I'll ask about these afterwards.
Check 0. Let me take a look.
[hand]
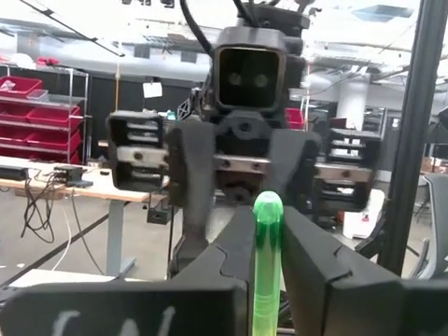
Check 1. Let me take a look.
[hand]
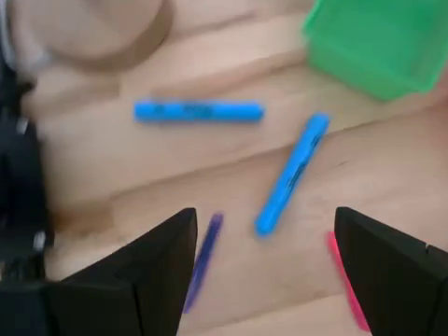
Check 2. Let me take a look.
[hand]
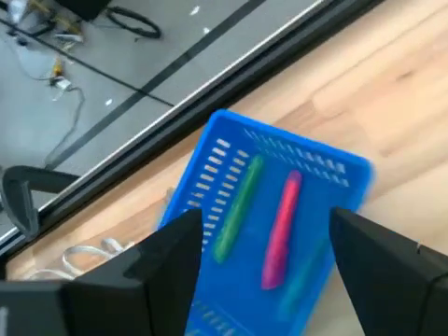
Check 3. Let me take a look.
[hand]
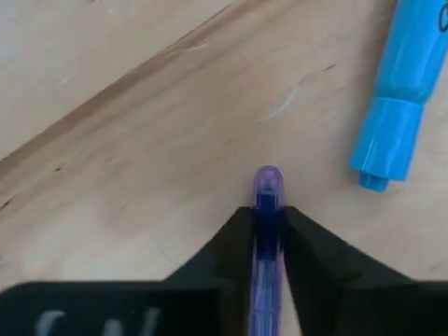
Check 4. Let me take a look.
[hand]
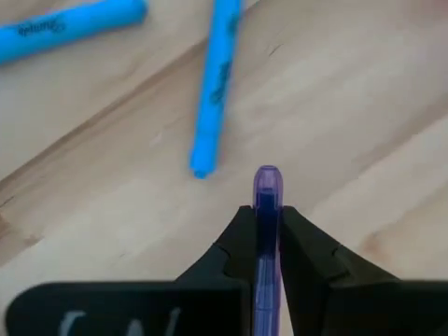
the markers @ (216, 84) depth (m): 0.19
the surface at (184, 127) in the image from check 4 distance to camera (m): 0.21
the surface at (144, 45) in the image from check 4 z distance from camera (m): 0.20
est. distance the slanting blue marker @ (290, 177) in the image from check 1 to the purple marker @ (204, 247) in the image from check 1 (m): 0.10
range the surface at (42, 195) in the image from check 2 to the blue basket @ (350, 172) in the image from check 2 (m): 0.37
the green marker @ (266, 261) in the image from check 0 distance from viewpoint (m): 0.10
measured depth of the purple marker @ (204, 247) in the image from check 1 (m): 0.27
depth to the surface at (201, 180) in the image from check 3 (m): 0.11
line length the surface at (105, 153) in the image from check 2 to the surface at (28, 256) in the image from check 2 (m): 1.43
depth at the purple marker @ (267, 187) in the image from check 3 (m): 0.10
